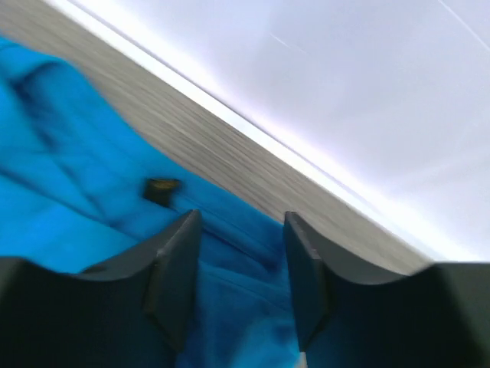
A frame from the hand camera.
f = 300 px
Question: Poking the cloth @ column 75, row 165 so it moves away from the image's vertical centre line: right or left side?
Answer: Right.

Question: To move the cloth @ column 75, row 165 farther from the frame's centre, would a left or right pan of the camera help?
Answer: Right.

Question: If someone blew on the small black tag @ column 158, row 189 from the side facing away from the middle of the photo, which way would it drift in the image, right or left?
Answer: Right.

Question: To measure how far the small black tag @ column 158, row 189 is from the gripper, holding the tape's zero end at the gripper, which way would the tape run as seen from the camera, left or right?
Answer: Left.

